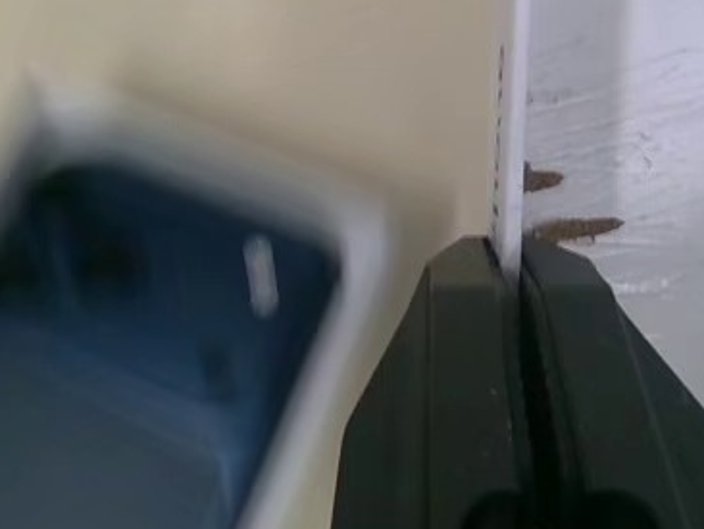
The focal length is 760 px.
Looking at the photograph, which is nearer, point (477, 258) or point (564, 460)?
point (564, 460)

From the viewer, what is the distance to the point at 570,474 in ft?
0.200

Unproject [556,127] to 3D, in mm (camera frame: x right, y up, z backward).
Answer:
(30, 20, -110)

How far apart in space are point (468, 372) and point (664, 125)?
6.5cm

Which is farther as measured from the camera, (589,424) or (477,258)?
(477,258)

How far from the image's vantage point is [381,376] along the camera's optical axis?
0.070 meters

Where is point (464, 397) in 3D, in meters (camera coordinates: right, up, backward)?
(0.010, -0.011, -0.065)

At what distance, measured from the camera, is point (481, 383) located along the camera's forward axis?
0.066 m

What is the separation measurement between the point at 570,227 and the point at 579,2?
0.035 metres

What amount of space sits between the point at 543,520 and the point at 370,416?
0.056ft

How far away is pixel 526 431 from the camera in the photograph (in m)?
0.066

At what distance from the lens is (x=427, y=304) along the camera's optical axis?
7.7cm

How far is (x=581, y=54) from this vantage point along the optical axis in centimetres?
11.0

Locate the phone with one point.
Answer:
(58,385)

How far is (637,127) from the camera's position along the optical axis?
0.362 feet

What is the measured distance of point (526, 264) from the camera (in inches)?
3.20
